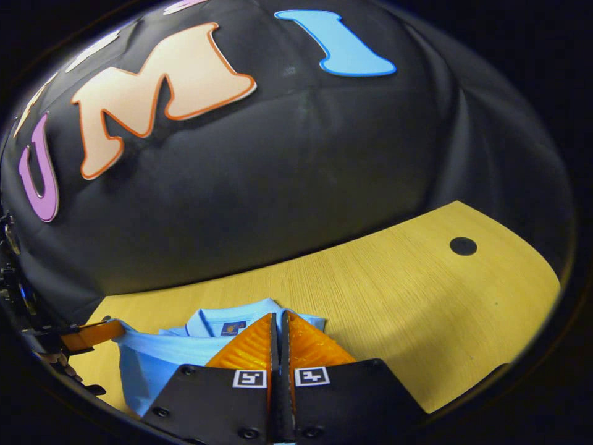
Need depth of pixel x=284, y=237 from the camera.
About 35.8 cm
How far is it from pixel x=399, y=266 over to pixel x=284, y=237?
About 21.3 cm
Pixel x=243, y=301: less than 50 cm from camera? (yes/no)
Yes
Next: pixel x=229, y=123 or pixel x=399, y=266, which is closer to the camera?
Pixel x=229, y=123
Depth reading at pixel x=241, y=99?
About 23.1 cm
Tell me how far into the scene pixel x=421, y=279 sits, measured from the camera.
About 24.6 cm
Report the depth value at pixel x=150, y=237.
About 29.7 cm
